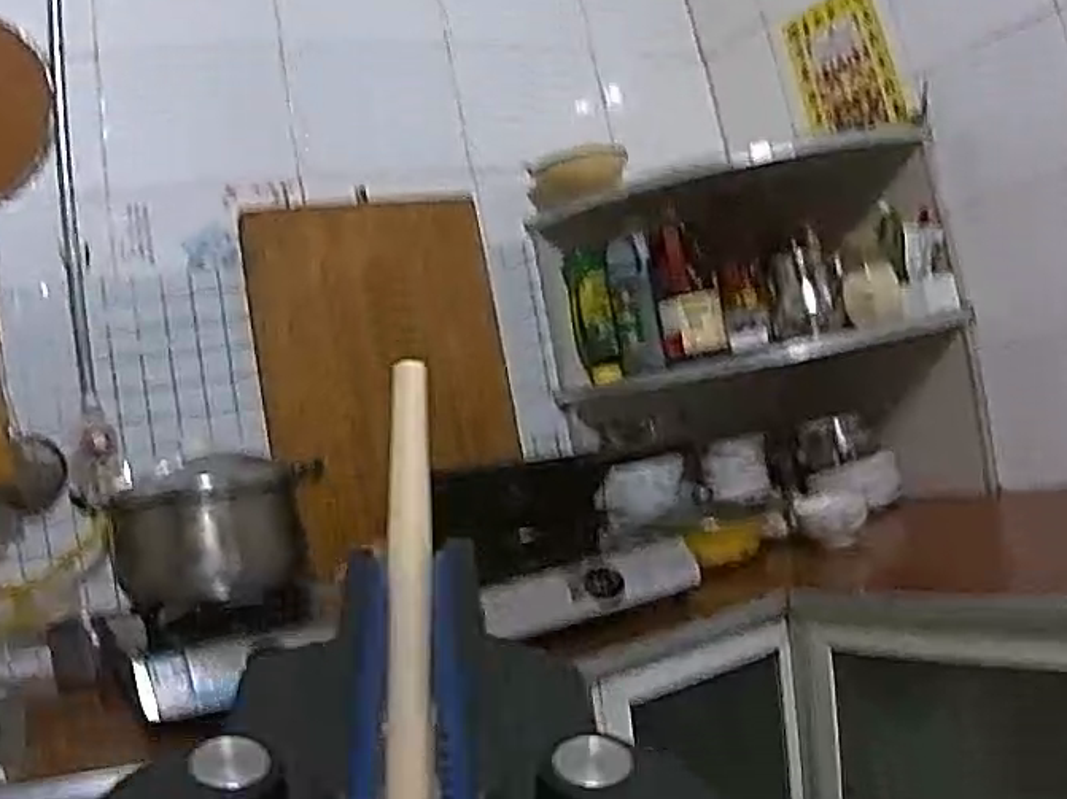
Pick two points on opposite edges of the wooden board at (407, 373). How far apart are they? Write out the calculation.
True span ≈ 42.2 cm
Edge pixels: (263, 399), (502, 356)
Apparent span = √((502 − 263)² + (399 − 356)²) = 243 px
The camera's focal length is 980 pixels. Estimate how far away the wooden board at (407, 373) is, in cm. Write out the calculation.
Distance = focal length × true span / apparent span = 980 × 42.2 / 243 = 170.2 cm
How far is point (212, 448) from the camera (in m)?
1.50
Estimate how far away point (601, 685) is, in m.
1.04
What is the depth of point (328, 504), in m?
1.53
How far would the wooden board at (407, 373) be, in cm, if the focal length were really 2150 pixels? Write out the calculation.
Distance = focal length × true span / apparent span = 2150 × 42.2 / 243 = 373.4 cm
